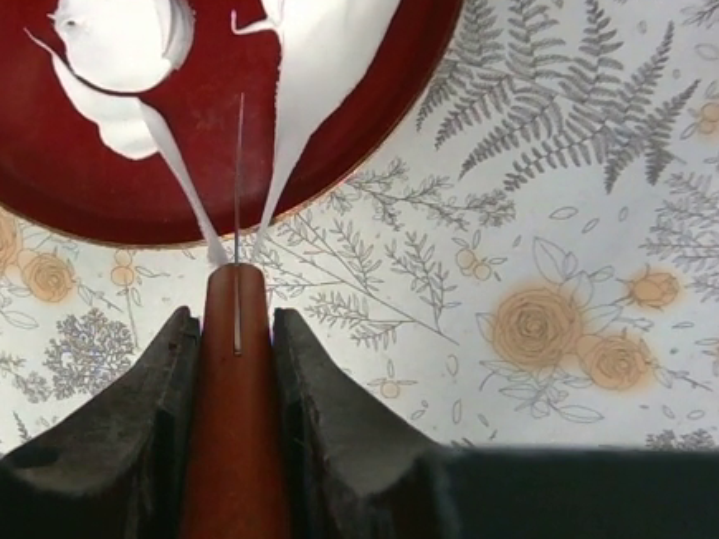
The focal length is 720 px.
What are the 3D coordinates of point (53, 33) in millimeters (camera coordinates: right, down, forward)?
(-153, -119, 335)

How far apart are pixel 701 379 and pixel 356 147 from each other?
7.78 inches

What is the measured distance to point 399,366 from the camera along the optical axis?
374 millimetres

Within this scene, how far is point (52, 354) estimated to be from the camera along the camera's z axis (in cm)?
37.7

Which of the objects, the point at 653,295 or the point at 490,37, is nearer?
the point at 490,37

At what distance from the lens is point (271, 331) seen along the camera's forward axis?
146 mm

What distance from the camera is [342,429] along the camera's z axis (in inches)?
3.34

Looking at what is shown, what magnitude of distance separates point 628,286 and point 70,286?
0.281m

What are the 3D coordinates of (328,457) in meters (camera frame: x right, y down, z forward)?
(-0.004, 0.019, 0.075)

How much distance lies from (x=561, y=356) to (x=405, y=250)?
91 mm

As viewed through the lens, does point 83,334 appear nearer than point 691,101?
No

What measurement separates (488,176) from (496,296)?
0.059m

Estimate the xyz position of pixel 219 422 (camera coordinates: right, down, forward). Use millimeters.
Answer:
(-21, 23, 107)

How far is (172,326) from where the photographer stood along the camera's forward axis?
0.416 ft

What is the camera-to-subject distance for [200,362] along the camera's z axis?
124 mm

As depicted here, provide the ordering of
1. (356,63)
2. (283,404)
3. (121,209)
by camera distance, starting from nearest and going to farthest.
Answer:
(283,404) < (356,63) < (121,209)

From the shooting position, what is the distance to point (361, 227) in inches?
14.12

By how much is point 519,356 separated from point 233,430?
0.927 feet

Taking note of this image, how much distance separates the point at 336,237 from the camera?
36.0 centimetres

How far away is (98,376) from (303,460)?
338 millimetres

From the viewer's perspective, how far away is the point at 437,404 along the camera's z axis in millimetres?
377

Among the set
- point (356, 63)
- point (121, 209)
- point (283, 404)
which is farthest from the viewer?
point (121, 209)

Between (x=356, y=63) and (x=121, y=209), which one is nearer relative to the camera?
(x=356, y=63)
